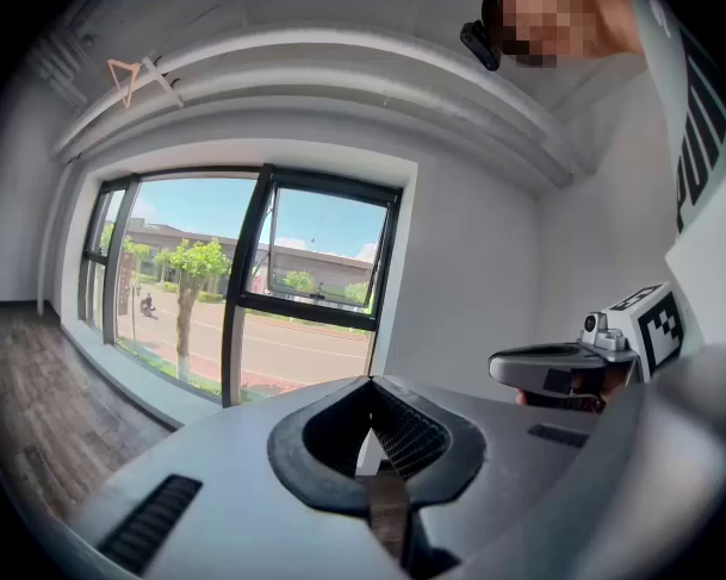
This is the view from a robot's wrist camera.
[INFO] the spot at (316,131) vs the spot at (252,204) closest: spot at (316,131)
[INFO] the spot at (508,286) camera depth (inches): 35.7
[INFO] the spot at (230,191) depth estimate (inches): 41.6
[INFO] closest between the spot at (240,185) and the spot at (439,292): spot at (439,292)
